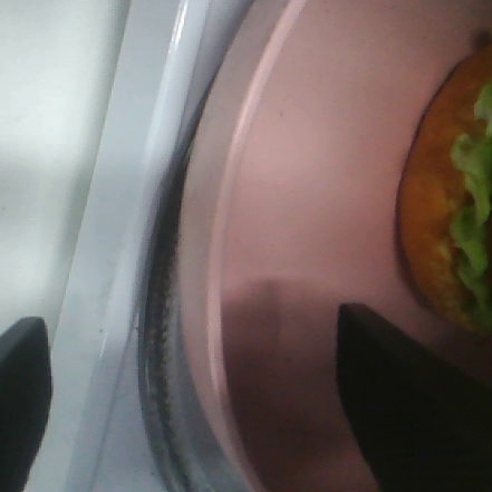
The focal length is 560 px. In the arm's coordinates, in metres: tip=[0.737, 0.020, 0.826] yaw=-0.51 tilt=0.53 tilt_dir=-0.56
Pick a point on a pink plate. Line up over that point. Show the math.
Pink plate: at (347, 45)
Going straight down, the gripper lands at: (174, 334)
Gap right in the image: about 0.068 m
Gap up in the image: about 0.057 m
Image right, in the arm's axes = (cos(yaw), sin(yaw)) = (cos(-0.51), sin(-0.51)) = (0.873, -0.488)
Image up, in the arm's axes = (-sin(yaw), cos(yaw)) = (0.488, 0.873)
Move = gap right * image right + gap up * image up = 0.068 * (0.873, -0.488) + 0.057 * (0.488, 0.873) = (0.087, 0.017) m
Target = tip + move = (0.737, 0.020) + (0.087, 0.017) = (0.824, 0.037) m
Distance to move = sqrt(0.087^2 + 0.017^2) = 0.089 m
Lined up before moving (within 0.02 m)? 0.089 >= 0.02, so no
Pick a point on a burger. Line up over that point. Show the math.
Burger: at (471, 193)
Going straight down, the gripper lands at: (174, 334)
Gap right in the image: about 0.089 m
Gap up in the image: about 0.020 m
Image right, in the arm's axes = (cos(yaw), sin(yaw)) = (cos(-0.51), sin(-0.51)) = (0.873, -0.488)
Image up, in the arm's axes = (-sin(yaw), cos(yaw)) = (0.488, 0.873)
Move = gap right * image right + gap up * image up = 0.089 * (0.873, -0.488) + 0.020 * (0.488, 0.873) = (0.087, -0.026) m
Target = tip + move = (0.737, 0.020) + (0.087, -0.026) = (0.824, -0.006) m
Distance to move = sqrt(0.087^2 + (-0.026)^2) = 0.091 m
Lined up before moving (within 0.02 m)? 0.091 >= 0.02, so no
